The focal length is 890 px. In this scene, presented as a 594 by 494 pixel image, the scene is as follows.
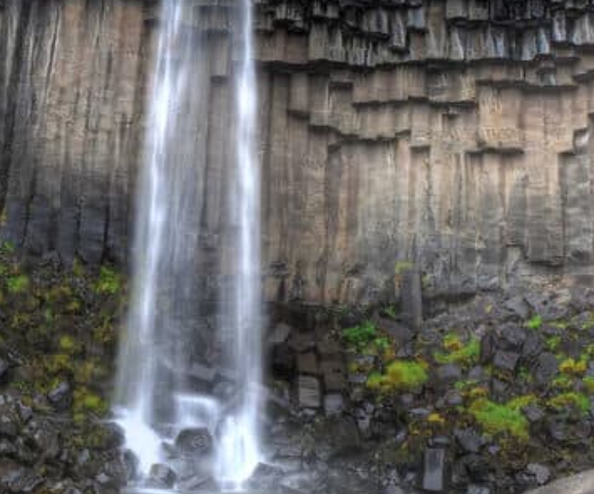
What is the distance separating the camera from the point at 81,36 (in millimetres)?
24971

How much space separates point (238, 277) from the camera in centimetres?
2566

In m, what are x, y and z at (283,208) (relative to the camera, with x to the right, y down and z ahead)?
(-0.42, -1.18, 26.93)

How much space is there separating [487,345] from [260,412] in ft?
19.3

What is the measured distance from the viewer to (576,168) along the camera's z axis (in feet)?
87.0

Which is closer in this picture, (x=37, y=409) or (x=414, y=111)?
(x=37, y=409)

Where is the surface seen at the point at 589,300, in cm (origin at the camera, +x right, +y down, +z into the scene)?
(771, 136, 2450)

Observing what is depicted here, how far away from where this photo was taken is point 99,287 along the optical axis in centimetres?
2338

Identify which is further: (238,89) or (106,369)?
(238,89)

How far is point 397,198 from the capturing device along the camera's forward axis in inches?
1079

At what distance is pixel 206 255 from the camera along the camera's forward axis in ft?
83.6

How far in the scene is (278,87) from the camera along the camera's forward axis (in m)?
27.2

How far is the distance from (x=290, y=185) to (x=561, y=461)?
1131 centimetres

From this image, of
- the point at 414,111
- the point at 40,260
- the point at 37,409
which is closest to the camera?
the point at 37,409

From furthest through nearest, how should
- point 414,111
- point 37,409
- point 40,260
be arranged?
point 414,111 > point 40,260 > point 37,409

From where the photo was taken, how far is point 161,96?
84.8ft

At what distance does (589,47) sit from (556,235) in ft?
17.8

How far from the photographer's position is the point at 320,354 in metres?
24.0

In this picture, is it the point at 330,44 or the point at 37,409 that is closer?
the point at 37,409

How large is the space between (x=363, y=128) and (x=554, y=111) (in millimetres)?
5604

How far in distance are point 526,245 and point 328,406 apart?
26.2ft

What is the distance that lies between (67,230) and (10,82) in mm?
4397

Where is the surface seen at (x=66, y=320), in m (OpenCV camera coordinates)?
(-5.64, 1.78, 21.71)
